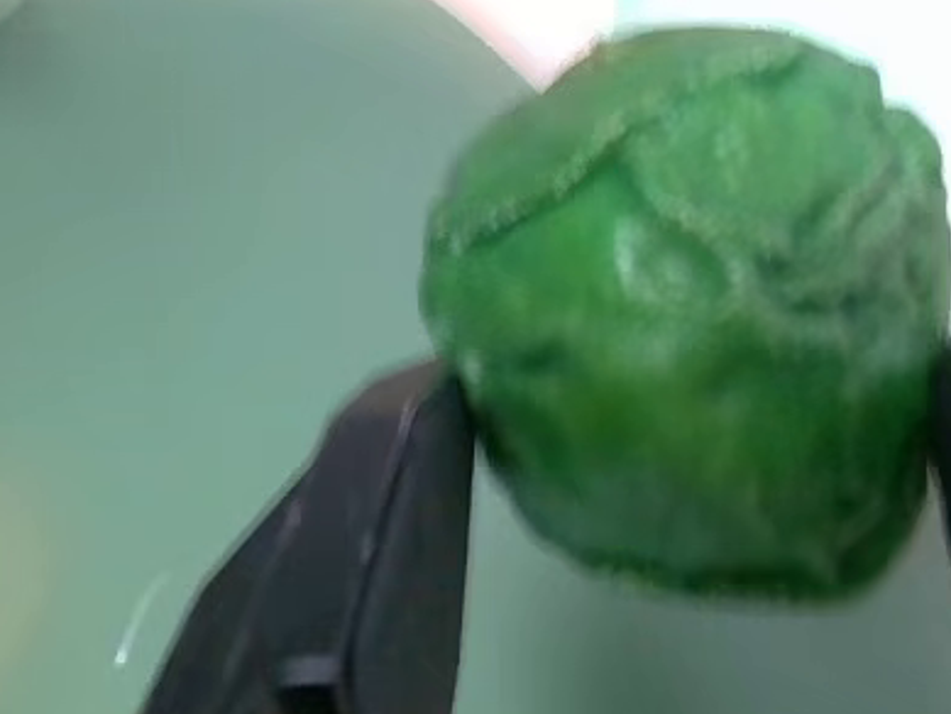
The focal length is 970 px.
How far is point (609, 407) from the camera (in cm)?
8.0
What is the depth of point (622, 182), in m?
0.080
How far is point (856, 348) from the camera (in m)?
0.082
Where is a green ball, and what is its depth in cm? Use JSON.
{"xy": [688, 292], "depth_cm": 7.7}
